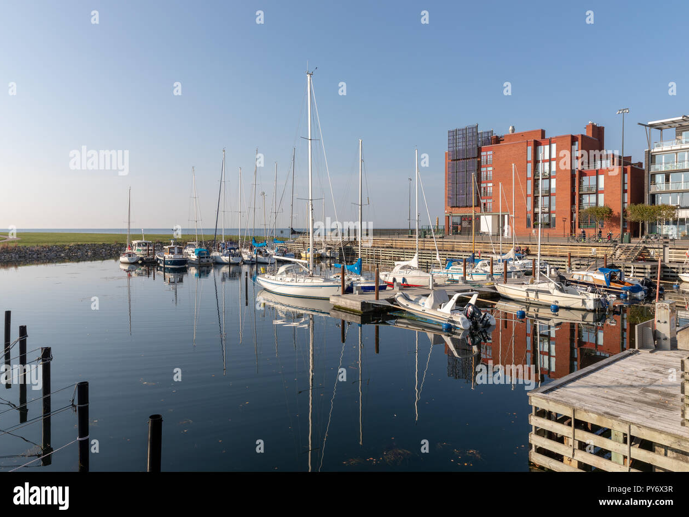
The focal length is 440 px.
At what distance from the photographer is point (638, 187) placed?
69.3m

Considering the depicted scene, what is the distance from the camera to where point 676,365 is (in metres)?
12.5

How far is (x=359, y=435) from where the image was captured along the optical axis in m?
12.3

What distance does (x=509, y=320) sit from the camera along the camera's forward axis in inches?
1097

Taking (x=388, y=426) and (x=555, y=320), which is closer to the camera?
(x=388, y=426)

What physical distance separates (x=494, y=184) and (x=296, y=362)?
2712 inches

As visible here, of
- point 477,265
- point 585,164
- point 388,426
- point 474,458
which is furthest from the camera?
point 585,164

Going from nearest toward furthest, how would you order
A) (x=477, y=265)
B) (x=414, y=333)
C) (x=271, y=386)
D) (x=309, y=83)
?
(x=271, y=386), (x=414, y=333), (x=309, y=83), (x=477, y=265)

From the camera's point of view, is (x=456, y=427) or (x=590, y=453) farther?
(x=456, y=427)

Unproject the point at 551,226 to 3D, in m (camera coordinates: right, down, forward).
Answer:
(34.30, -5.32, 72.36)

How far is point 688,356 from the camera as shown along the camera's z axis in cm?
822

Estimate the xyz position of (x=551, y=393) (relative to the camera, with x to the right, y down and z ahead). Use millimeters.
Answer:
(4897, 3200, 10364)

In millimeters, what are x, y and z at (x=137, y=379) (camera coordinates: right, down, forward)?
(-8123, 4750, 17072)

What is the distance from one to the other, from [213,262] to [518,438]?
65951 mm

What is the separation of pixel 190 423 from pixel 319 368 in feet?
22.5

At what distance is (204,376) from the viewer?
17.5m

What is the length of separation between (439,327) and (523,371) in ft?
27.0

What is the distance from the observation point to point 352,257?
3101 inches

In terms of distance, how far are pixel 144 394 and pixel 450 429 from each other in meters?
10.5

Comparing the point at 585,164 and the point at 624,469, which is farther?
the point at 585,164

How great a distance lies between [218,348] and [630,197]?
69.3m

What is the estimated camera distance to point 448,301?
2829cm

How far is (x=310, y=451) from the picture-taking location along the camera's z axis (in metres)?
11.4
